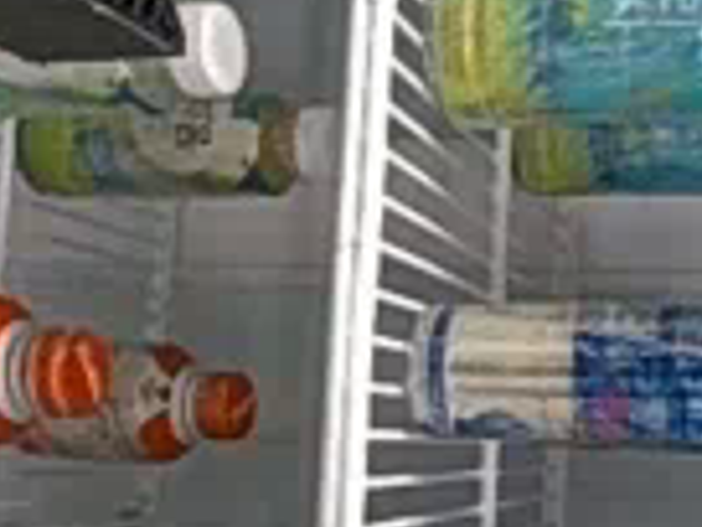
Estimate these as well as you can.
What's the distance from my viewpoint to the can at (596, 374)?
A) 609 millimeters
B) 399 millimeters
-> B
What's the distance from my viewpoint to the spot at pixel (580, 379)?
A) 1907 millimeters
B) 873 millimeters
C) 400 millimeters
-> C
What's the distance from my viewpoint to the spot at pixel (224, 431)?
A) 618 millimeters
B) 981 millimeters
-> A
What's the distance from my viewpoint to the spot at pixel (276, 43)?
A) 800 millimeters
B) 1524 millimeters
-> A
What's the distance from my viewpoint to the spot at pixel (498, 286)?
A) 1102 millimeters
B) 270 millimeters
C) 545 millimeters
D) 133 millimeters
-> C
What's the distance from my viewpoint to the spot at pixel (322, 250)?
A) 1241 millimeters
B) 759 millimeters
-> B
